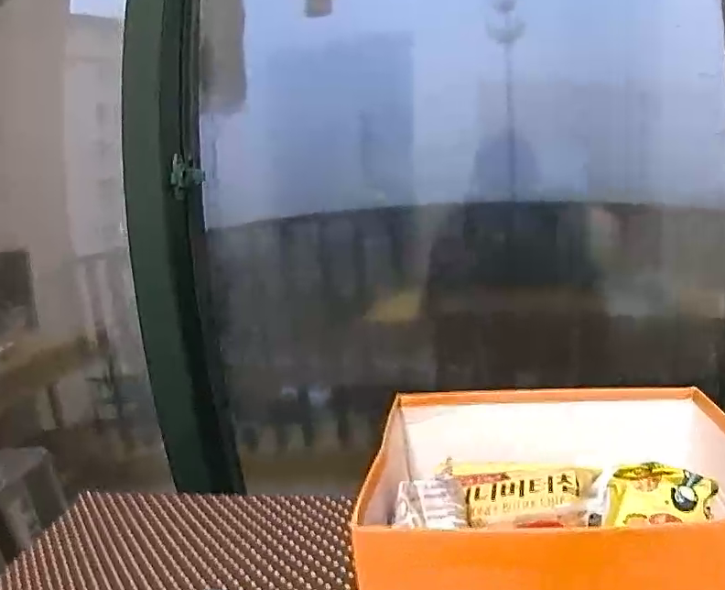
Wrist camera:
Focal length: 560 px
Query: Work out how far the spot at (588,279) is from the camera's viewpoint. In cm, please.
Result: 71.6
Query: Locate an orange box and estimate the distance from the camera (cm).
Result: (578,584), 28.8 cm
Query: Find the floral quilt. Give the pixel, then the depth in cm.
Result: No floral quilt visible.
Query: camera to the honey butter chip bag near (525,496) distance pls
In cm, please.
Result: 42.7
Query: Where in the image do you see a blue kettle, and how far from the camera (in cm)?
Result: Not in this picture.
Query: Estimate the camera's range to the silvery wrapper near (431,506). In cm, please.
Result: 37.5
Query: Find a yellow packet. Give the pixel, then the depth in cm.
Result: (659,498), 32.1 cm
